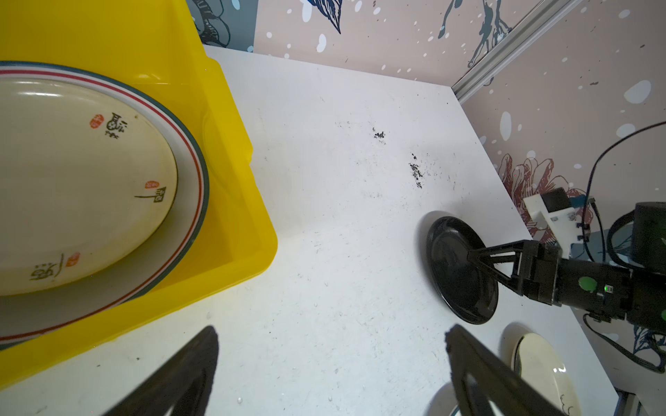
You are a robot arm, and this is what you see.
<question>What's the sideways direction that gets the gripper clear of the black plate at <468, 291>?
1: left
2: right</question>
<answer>1</answer>
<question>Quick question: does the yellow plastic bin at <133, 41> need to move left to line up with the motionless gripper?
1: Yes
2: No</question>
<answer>2</answer>
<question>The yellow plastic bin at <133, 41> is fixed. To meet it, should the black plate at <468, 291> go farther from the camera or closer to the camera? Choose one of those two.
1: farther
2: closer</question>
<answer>2</answer>
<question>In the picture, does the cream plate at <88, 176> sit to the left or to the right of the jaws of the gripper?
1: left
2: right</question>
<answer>1</answer>
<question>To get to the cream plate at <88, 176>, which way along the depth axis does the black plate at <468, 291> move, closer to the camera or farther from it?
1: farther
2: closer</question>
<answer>2</answer>
